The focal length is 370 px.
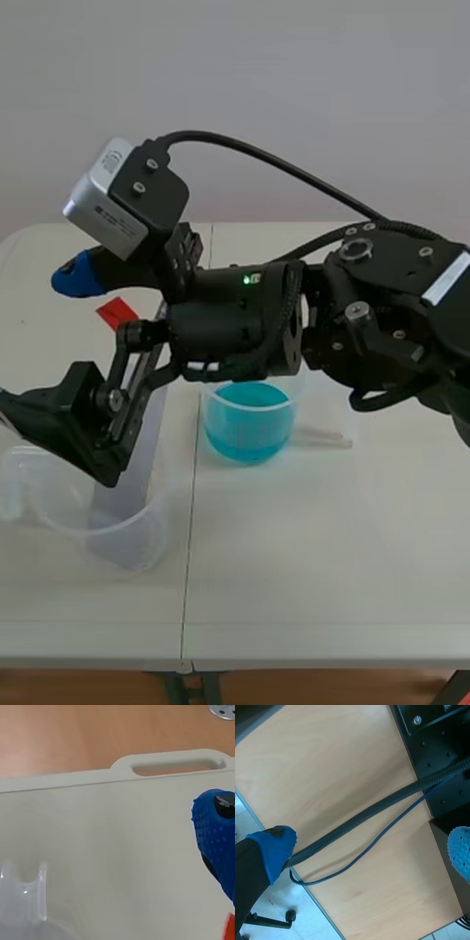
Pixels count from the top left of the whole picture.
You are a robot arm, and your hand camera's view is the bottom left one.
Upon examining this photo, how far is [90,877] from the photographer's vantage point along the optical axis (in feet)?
0.997

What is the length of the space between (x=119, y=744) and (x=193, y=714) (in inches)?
7.77

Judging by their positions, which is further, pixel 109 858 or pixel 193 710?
pixel 193 710

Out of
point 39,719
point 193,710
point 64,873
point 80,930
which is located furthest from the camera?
point 193,710

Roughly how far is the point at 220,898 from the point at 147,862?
6.4 cm

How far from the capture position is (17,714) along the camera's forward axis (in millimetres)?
733

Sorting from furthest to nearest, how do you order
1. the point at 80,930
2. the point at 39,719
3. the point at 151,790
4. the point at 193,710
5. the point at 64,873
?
1. the point at 193,710
2. the point at 39,719
3. the point at 151,790
4. the point at 64,873
5. the point at 80,930

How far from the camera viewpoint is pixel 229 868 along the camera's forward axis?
101mm

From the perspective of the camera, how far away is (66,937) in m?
0.275

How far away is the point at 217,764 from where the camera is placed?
40.5cm

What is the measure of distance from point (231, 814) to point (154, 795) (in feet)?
0.856

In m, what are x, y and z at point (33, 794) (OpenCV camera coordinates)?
(-0.080, -0.027, 0.341)

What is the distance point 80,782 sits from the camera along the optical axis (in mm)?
355

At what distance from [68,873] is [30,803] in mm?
77

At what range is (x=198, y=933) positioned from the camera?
29.0 cm

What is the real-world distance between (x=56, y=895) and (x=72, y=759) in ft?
1.394

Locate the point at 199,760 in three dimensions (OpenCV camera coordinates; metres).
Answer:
(0.089, -0.068, 0.409)

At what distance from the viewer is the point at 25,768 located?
0.650m

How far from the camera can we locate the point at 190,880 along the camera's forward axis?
0.314m

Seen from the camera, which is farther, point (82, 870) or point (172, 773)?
point (172, 773)

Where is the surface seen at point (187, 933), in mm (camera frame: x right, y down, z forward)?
(52, 83, 289)

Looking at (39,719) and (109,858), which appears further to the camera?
(39,719)
